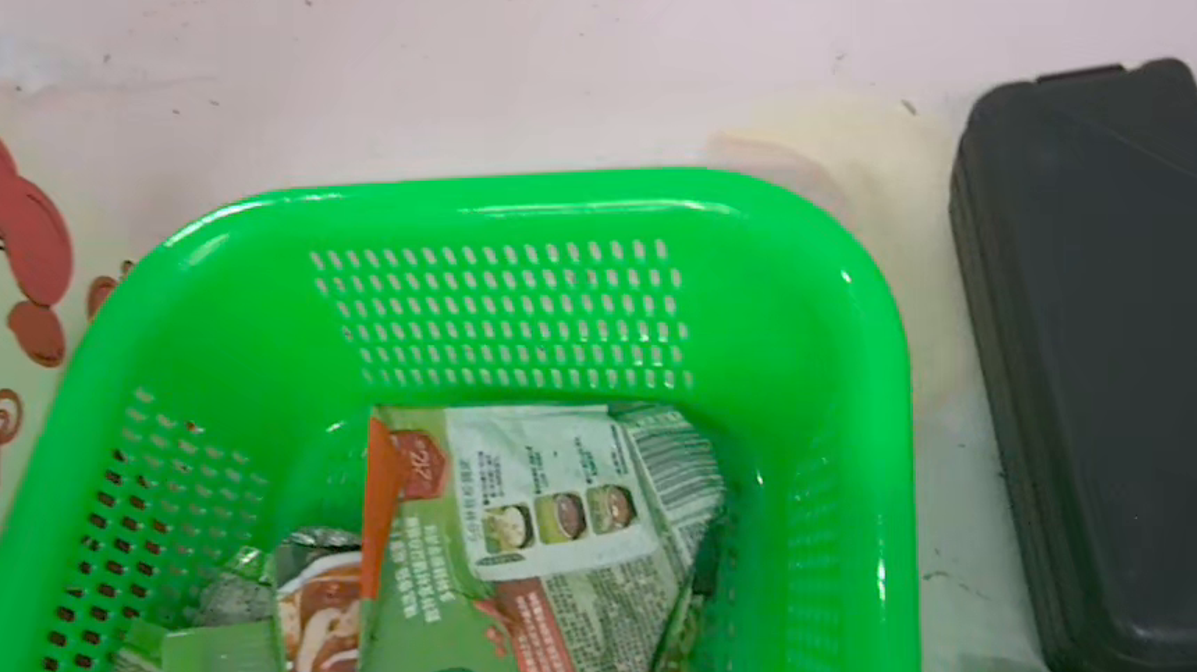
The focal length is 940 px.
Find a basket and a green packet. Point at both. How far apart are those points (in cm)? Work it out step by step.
Basket: at (689, 290), depth ≈ 31.5 cm
Green packet: at (532, 515), depth ≈ 31.1 cm
Gap in the image plane ≈ 8.8 cm
Depth gap = 31.5 - 31.1 = 0.4 cm
Distance = √(gap in the image plane² + depth gap²) = √(8.8² + 0.4²) = 8.8 cm
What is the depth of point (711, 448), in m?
0.35
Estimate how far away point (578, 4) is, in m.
0.48
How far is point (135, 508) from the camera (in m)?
0.32
